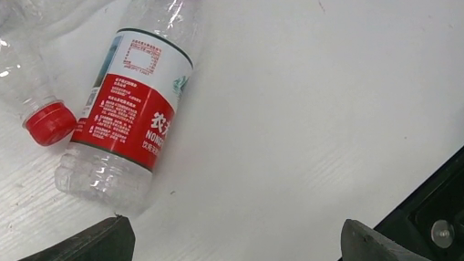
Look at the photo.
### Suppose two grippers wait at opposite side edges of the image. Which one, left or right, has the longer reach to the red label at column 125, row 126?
Right.

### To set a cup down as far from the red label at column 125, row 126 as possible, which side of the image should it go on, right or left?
Right.

